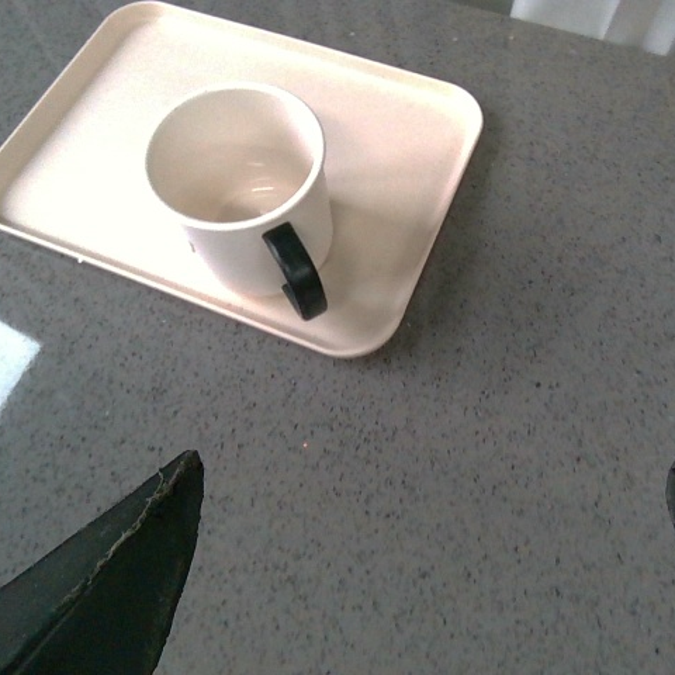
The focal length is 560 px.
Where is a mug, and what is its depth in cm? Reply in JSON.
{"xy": [235, 158], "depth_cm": 34.1}
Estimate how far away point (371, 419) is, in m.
0.32
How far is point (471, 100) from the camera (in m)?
0.39
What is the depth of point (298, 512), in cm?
30.0
